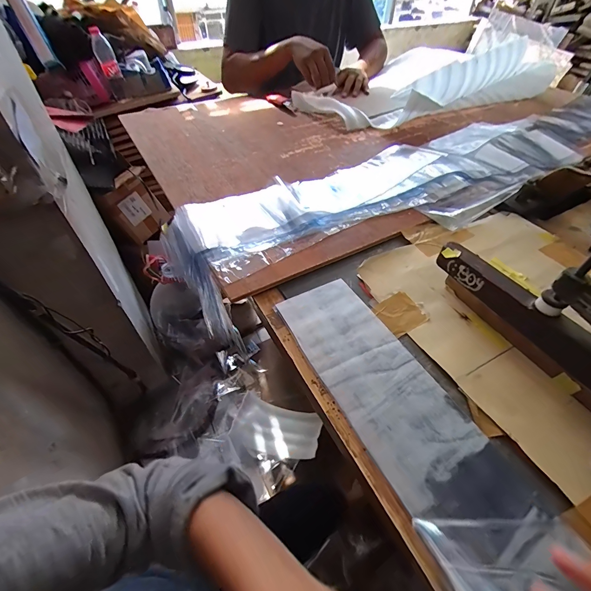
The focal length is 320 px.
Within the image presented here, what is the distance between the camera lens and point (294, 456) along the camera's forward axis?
104.9cm

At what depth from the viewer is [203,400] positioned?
121.5 cm

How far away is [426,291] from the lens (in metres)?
0.42

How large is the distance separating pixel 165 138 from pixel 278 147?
259 mm

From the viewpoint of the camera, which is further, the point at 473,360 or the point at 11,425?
the point at 11,425

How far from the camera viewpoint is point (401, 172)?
63.1 centimetres

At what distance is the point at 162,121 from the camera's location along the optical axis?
805mm

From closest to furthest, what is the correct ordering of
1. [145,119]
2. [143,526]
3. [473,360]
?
1. [143,526]
2. [473,360]
3. [145,119]

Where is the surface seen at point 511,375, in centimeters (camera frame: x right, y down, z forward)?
(22.8, 8.5, 33.8)

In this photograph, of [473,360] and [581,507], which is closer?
[581,507]

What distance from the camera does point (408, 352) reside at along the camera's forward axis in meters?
0.36

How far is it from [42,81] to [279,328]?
4.166 ft

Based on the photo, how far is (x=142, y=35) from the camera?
1.26m

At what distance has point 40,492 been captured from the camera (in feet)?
0.73

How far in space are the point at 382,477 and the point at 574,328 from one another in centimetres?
22.7

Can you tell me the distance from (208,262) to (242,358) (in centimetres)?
98.7

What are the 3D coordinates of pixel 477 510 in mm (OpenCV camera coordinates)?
(146, 173, 257)

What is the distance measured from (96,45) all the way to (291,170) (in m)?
0.95

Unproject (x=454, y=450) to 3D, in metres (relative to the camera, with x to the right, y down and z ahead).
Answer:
(0.144, 0.140, 0.288)

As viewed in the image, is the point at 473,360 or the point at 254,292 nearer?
the point at 473,360

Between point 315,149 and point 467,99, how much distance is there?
1.591 feet

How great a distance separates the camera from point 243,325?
139.2 centimetres

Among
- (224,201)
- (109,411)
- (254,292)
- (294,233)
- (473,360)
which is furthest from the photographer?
(109,411)
